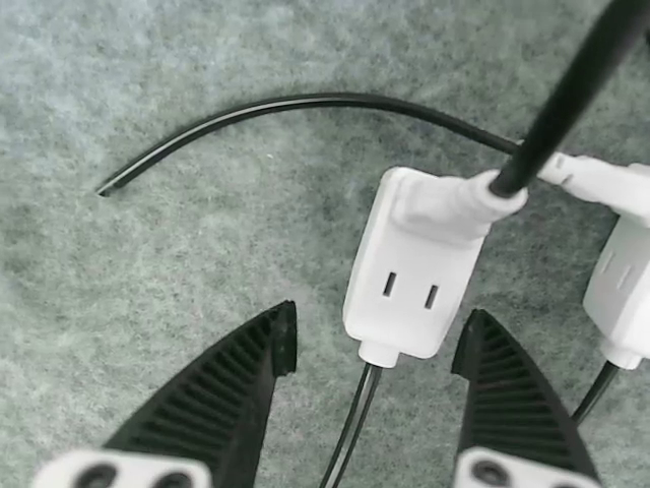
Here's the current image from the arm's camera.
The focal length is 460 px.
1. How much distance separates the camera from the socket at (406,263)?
The depth is 12.3 cm.
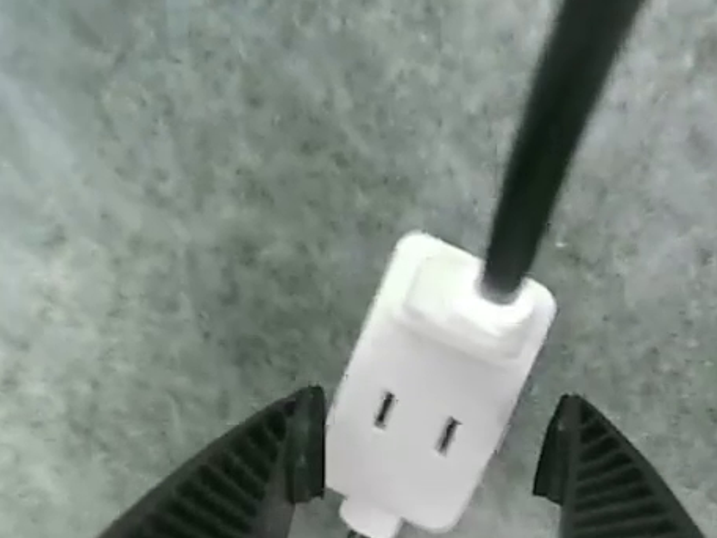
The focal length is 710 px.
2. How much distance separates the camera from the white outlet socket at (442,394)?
The depth is 11.9 cm.
